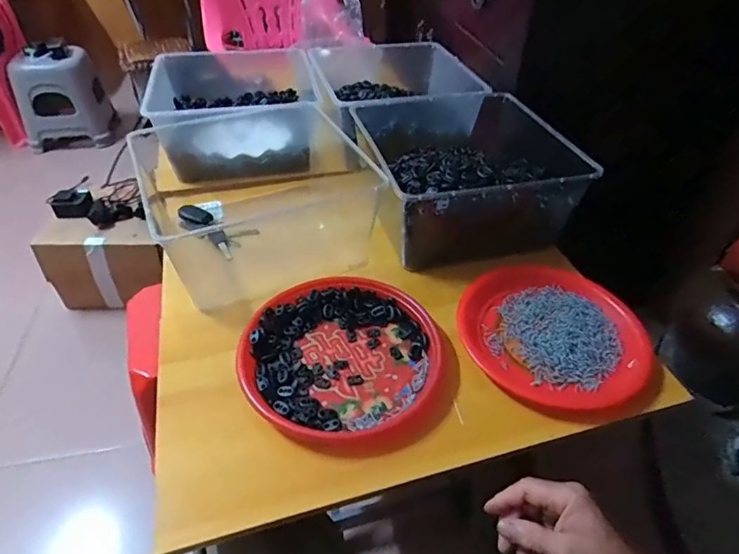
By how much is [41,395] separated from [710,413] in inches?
61.24

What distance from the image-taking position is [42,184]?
1.846 meters

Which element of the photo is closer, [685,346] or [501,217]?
[501,217]

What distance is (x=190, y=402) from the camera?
54.2 cm

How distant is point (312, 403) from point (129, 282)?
92.1 centimetres

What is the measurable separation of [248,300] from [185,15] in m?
2.110

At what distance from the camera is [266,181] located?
89.4 cm

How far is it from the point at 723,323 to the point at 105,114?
2.236 meters

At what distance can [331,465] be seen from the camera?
19.48 inches

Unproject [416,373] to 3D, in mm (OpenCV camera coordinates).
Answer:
(57, 116, 582)

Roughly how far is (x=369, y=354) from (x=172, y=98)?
29.49 inches

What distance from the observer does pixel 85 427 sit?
1.184 m

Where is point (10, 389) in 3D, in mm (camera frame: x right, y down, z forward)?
(-874, 273, 1176)

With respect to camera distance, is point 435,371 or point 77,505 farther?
point 77,505

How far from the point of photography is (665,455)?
108.2 cm

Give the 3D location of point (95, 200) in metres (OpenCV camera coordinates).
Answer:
(-0.726, -0.204, 1.281)

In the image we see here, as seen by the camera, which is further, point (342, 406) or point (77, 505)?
point (77, 505)

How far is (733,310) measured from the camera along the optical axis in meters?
0.956

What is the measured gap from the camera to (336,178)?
2.908 ft

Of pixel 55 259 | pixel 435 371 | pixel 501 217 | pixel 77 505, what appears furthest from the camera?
pixel 55 259

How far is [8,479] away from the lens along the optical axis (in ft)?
3.577

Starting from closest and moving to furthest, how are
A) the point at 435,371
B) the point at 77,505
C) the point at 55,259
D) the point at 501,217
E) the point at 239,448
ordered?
the point at 239,448, the point at 435,371, the point at 501,217, the point at 77,505, the point at 55,259

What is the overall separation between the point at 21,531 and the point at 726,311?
1528mm
